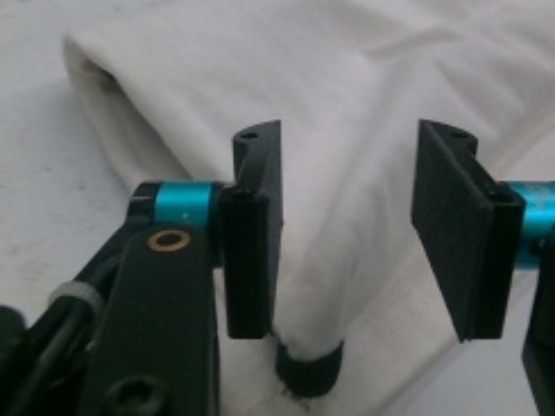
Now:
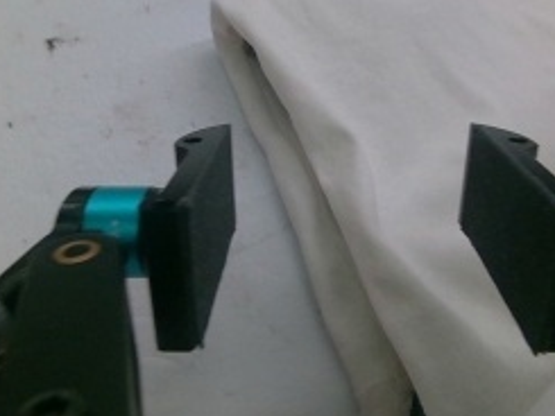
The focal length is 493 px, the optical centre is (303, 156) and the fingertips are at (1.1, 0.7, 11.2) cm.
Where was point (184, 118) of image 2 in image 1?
[38, 163]
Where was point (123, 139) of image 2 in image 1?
out of view
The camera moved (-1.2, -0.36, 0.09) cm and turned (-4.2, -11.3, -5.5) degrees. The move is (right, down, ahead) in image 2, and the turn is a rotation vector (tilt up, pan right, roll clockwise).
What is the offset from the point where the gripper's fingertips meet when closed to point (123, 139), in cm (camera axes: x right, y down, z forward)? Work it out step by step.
In image 1: out of view, so can't triangulate
Depth by eye ≈ 17.1 cm
Right of the camera = (x − centre x) × depth ÷ focal length = (123 − 303) × 17.1 ÷ 493 = -6.2 cm
Down from the camera = (y − centre y) × depth ÷ focal length = (139 − 156) × 17.1 ÷ 493 = -0.6 cm
Offset = (right, down, depth) − fingertips = (-6.2, -0.6, 17.1) − (1.1, 0.7, 11.2) = (-7.3, -1.3, 5.9) cm
Between the fingers? no
